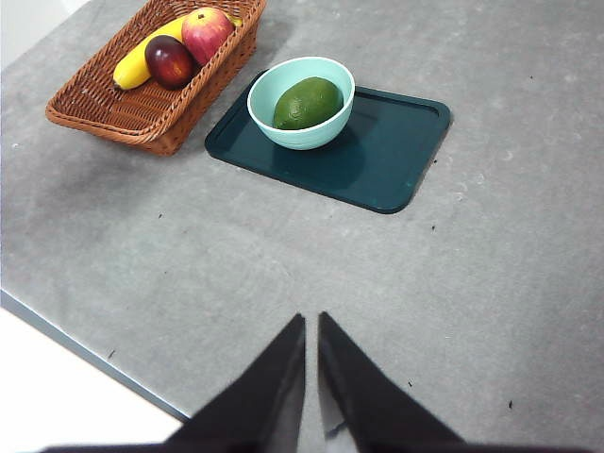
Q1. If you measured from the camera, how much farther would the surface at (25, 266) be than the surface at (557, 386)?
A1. 6.3 inches

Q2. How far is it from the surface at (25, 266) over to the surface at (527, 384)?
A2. 20.3 inches

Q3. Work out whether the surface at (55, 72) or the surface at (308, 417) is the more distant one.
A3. the surface at (55, 72)

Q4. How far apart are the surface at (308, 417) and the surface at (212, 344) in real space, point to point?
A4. 4.3 inches

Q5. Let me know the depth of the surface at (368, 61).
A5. 22.4 inches

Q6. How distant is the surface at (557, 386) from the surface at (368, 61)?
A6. 17.0 inches

